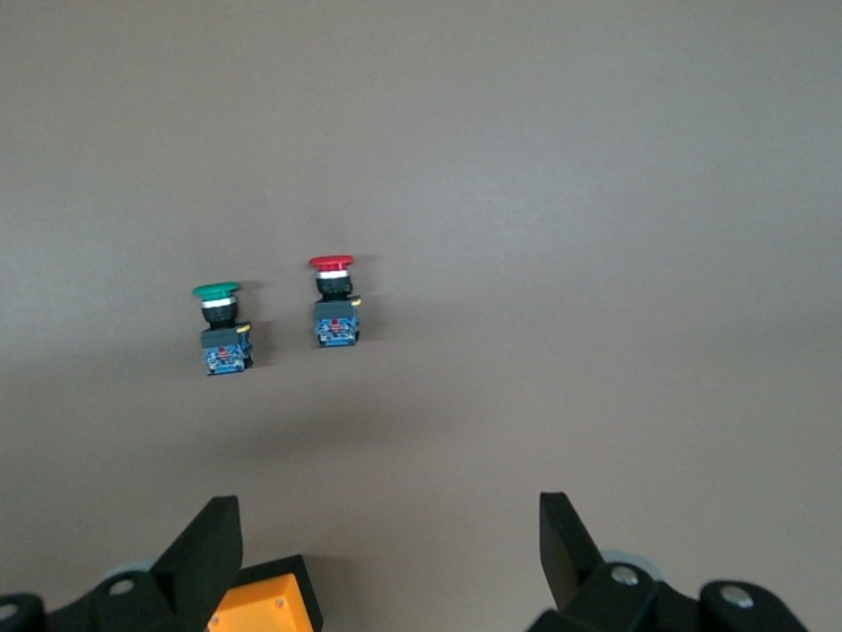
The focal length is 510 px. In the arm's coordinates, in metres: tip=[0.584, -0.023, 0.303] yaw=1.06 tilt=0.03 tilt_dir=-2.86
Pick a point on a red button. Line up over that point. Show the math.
Red button: at (334, 304)
Going straight down, the gripper lands at: (415, 351)
Offset right in the image ≈ -0.067 m
Offset up in the image ≈ 0.046 m
Image right, in the arm's axes = (cos(yaw), sin(yaw)) = (cos(1.06), sin(1.06)) = (0.489, 0.872)
Image up, in the arm's axes = (-sin(yaw), cos(yaw)) = (-0.872, 0.489)
Move = offset right × image right + offset up × image up = -0.067 × (0.489, 0.872) + 0.046 × (-0.872, 0.489) = (-0.073, -0.036) m
New position = tip + move = (0.584, -0.023) + (-0.073, -0.036) = (0.511, -0.059) m
Distance to move = √((-0.073)² + (-0.036)²) = 0.081 m
Lined up before moving (within 0.02 m)? 0.081 ≥ 0.02, so no
